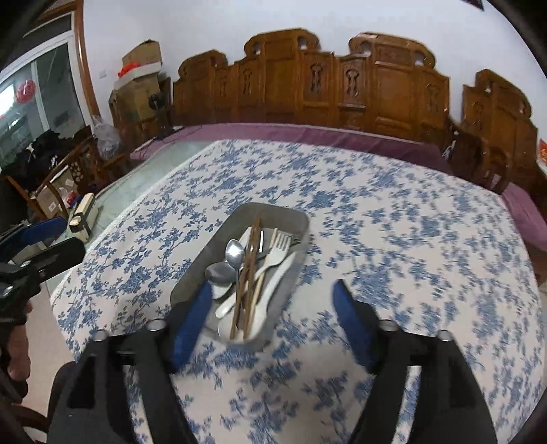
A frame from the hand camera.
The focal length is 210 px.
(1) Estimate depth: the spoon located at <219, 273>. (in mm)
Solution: Roughly 275 mm.
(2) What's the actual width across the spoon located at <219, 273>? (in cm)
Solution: Roughly 4.4 cm.
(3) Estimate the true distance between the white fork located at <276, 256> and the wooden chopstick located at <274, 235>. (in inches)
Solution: Roughly 2.1 in.
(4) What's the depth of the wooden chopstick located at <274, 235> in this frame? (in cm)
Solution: Roughly 34.7 cm.
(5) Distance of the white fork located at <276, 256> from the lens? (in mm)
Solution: Roughly 302 mm.
